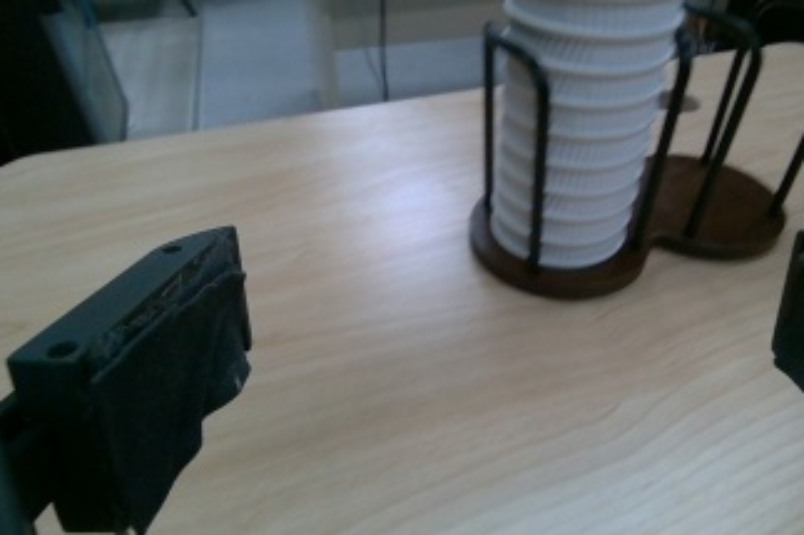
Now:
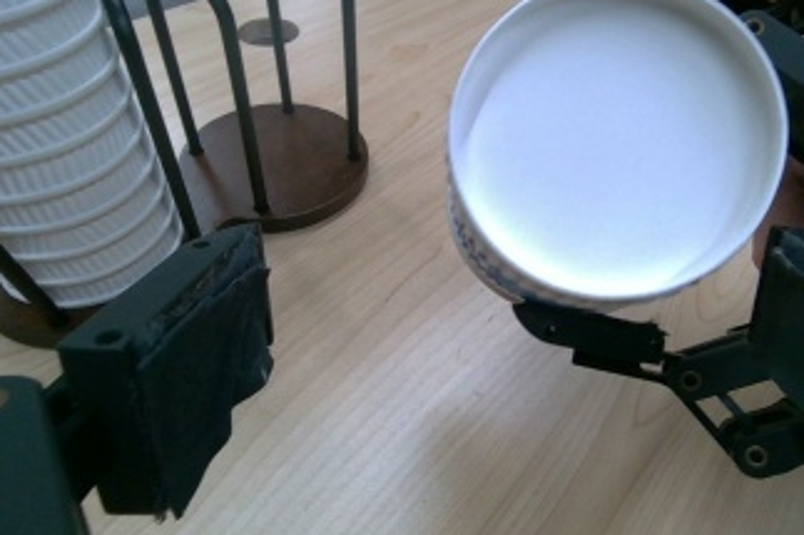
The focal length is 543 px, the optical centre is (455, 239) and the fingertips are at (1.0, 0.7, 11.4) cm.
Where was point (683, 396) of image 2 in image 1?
out of view
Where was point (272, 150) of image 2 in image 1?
[693, 191]
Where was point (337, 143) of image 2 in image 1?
[754, 198]
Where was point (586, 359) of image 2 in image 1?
out of view
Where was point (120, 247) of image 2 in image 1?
[597, 227]
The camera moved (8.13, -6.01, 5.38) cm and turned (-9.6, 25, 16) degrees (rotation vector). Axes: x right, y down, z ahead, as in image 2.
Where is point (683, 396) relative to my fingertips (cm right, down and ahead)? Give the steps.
Same point in image 1: out of view, so can't triangulate
Estimated depth: about 13.8 cm
Right of the camera = (x - centre x) * depth / focal length = (683 - 455) * 13.8 / 543 = 5.8 cm
Down from the camera = (y - centre y) * depth / focal length = (396 - 239) * 13.8 / 543 = 4.0 cm
From the fingertips = (right, down, depth) - fingertips = (5.8, 4.0, 13.8) - (1.0, 0.7, 11.4) = (4.8, 3.3, 2.4) cm
Is that point where the fingertips would close? no
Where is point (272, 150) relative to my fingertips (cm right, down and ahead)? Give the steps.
Same point in image 1: (693, 191)
Lens distortion: small
Corrected for the turn = (693, 191) rotated by (9.6, -25, -16) degrees = (415, 75)
Parallax in x = 415 - 272 = 143 px
Pixels from centre = 415 - 455 = -40 px
Depth = (focal length * move right - pixels from centre * move ahead) / parallax = (543 * 8.13 - (-40) * 5.38) / 143 = (4414.59 - (-215.2)) / 143 = 4629.79 / 143 = 32.4 cm
Right of the camera = (x - centre x) * depth / focal length = (272 - 455) * 32.4 / 543 = -10.9 cm
Down from the camera = (y - centre y) * depth / focal length = (150 - 239) * 32.4 / 543 = -5.3 cm
From the fingertips = (right, down, depth) - fingertips = (-10.9, -5.3, 32.4) - (1.0, 0.7, 11.4) = (-11.9, -6.0, 21.0) cm
Is that point where the fingertips would close? no
